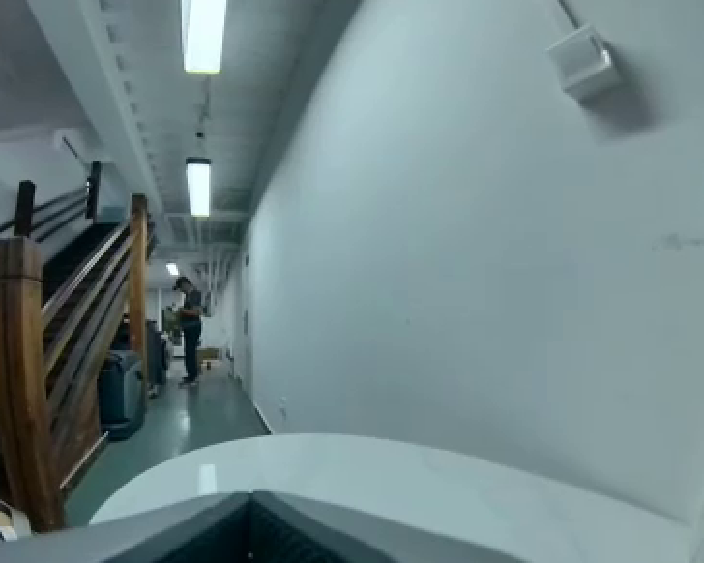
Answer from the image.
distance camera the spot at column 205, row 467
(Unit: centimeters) approximately 32.5 cm
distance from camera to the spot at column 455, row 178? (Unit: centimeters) approximately 66.8 cm
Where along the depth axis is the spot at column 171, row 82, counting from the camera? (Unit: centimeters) approximately 162.2 cm
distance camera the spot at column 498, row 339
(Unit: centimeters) approximately 54.1 cm
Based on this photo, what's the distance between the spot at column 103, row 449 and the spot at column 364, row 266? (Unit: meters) approximately 2.289 m
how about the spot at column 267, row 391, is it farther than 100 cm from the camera yes
